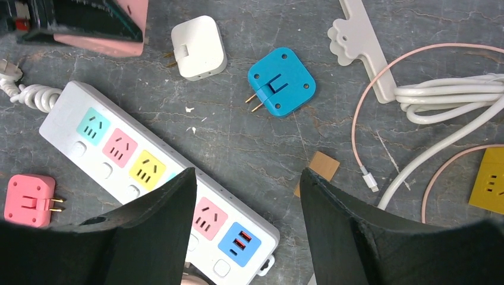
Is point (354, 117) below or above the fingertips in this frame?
Point (354, 117) appears above the fingertips in the frame.
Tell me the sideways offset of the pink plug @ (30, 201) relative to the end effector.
Measured sideways from the fingers, the position of the pink plug @ (30, 201) is 27.3 centimetres to the left.
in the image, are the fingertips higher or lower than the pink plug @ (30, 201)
In the image, the fingertips appear higher than the pink plug @ (30, 201).
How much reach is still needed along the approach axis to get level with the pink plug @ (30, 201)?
In the pointing direction, the distance still to close between the jaws and the pink plug @ (30, 201) is 6.2 centimetres.
